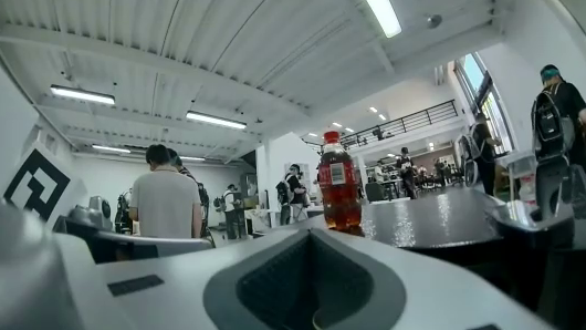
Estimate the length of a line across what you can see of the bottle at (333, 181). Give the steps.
Real size ≈ 5.8 cm
Edges: (319, 184), (355, 178)
Size in pixels = √((355 - 319)² + (184 - 178)²) = 36 px
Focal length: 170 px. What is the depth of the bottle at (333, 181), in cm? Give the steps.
Distance = focal length · real size / size in pixels = 170 · 5.8 / 36 = 27.4 cm
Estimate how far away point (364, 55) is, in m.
2.197
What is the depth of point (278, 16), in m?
1.481
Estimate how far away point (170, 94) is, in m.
2.286
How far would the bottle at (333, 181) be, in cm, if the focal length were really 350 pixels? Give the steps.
Distance = focal length · real size / size in pixels = 350 · 5.8 / 36 = 56.4 cm
